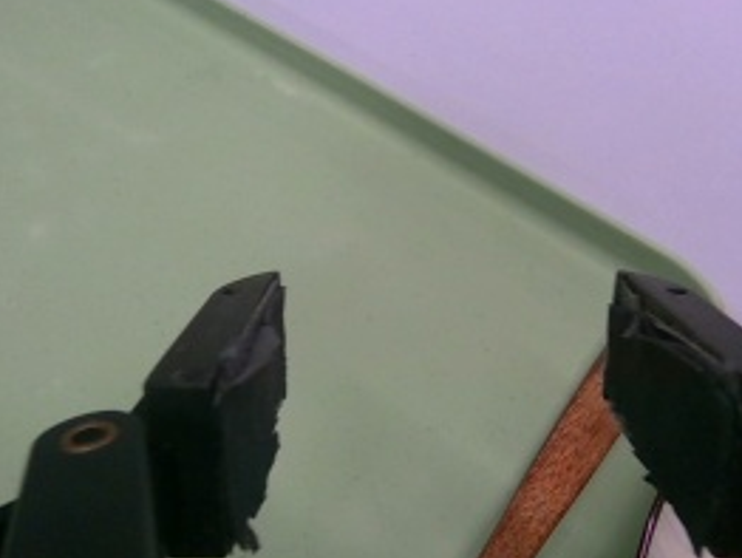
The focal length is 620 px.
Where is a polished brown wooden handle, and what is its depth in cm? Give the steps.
Pixel: (581, 437)
Opposite edges: (523, 488), (564, 513)
Apparent span = sqrt((564 - 523)^2 + (513 - 488)^2) = 48 px
True span ≈ 1.2 cm
Distance = focal length * true span / apparent span = 620 * 1.2 / 48 = 15.5 cm
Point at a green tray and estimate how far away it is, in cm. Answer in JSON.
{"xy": [80, 151], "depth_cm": 21.9}
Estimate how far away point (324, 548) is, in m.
0.156
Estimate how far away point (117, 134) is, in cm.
22.2
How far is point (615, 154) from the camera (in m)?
0.218
